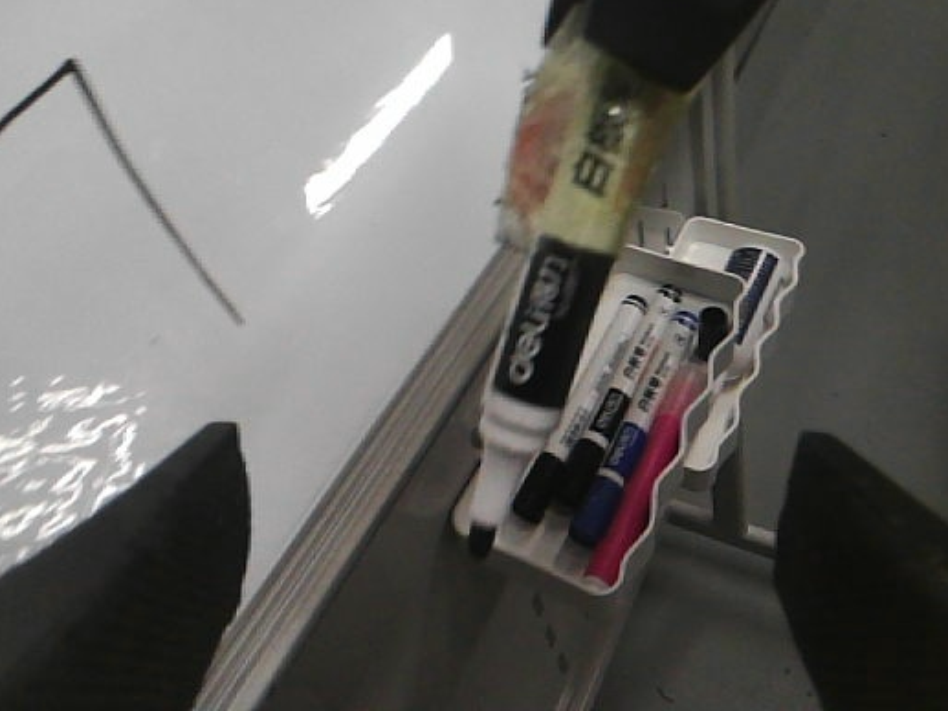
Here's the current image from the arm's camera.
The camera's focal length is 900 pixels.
The remaining forward travel before the fingers are even with the marker @ (x=591, y=523) is 252mm.
Lining the jaws up with the marker @ (x=591, y=523) requires a translation of 39mm right and 203mm down.
